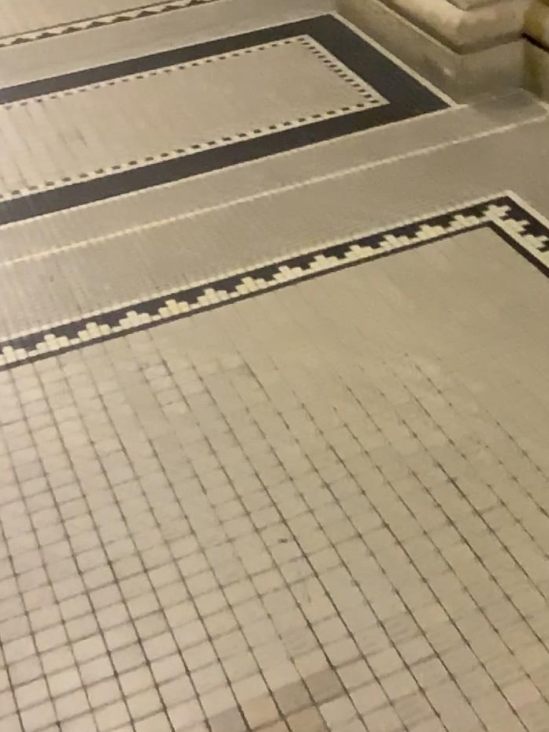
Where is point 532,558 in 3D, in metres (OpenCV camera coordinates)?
(0.37, 0.27, 1.77)

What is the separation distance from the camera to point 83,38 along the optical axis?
389 cm

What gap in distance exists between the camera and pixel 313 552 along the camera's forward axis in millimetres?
1849

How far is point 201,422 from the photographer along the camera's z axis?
85.0 inches

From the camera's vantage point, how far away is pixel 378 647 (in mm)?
1677

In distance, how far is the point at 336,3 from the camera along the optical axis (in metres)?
3.86

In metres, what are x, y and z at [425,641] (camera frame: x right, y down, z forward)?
(0.20, 0.37, 1.67)

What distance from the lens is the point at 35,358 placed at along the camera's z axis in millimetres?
2401

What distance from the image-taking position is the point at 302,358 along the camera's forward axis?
228cm

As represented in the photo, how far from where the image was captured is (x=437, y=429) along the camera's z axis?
6.74ft

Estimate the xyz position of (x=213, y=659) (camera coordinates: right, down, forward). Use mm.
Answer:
(-81, 393, 1704)

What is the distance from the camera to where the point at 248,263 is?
8.52 feet

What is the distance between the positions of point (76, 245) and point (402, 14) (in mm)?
1209
